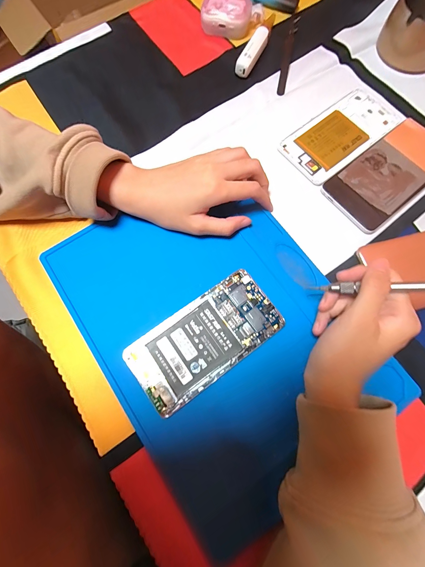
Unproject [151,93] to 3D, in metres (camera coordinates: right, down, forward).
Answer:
(-0.078, -0.242, 0.323)

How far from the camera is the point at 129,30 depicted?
36.2 cm

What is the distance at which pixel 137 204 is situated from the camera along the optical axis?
249mm

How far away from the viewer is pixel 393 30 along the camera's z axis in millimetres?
324

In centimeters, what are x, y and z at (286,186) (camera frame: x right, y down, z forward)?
(8.4, -11.1, 29.0)

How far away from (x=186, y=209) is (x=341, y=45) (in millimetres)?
345

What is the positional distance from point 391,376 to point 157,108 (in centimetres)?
38.9

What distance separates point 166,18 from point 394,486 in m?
0.571

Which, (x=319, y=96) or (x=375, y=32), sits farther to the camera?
(x=375, y=32)

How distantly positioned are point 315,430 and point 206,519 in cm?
12.1

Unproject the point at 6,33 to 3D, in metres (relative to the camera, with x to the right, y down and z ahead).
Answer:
(-0.578, -0.702, 0.717)

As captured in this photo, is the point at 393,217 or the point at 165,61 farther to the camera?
the point at 165,61

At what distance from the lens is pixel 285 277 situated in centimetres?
26.4

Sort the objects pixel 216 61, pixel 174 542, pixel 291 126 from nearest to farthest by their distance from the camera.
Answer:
1. pixel 174 542
2. pixel 291 126
3. pixel 216 61

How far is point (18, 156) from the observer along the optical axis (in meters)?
0.238

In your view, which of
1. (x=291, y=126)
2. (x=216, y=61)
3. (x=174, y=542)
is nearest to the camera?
(x=174, y=542)

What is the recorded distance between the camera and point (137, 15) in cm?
36.3

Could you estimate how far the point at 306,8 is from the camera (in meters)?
0.369

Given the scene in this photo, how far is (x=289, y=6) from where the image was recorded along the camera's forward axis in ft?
1.190

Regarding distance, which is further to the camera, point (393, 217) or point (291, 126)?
point (291, 126)

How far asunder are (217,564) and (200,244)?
0.274 meters

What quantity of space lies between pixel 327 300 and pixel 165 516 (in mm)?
227

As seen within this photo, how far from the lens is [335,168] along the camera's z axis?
11.52 inches
